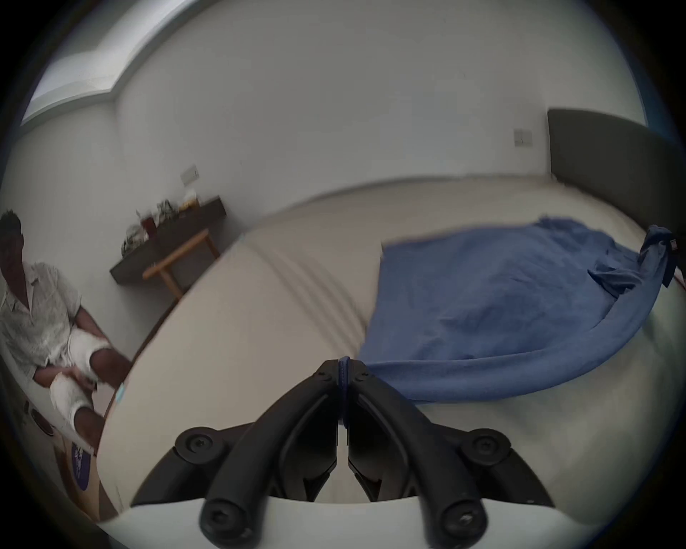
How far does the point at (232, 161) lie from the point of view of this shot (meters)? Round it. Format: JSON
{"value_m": 1.01}

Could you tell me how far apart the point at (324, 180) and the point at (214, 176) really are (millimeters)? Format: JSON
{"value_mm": 758}

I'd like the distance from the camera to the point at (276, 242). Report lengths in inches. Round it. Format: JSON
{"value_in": 28}

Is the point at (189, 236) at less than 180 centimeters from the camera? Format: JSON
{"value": true}

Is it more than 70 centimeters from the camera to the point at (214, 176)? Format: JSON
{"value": true}

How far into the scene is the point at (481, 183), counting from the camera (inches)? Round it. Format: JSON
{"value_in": 30}

